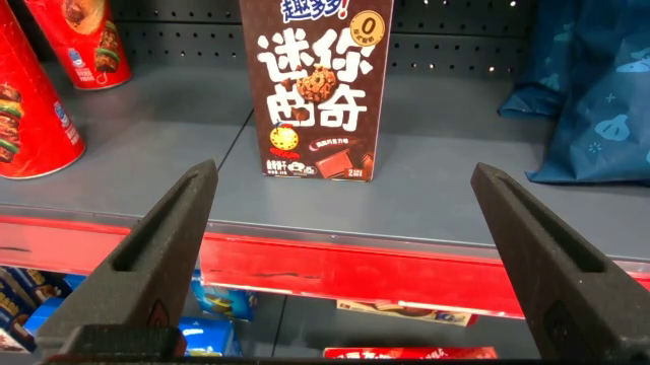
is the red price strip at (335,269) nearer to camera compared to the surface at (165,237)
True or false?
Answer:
false
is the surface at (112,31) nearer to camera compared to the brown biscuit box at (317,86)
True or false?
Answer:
false
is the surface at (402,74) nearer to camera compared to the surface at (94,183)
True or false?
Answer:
false
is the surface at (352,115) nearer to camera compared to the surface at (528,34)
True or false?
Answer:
true
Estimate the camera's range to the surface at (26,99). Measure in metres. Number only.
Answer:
0.262
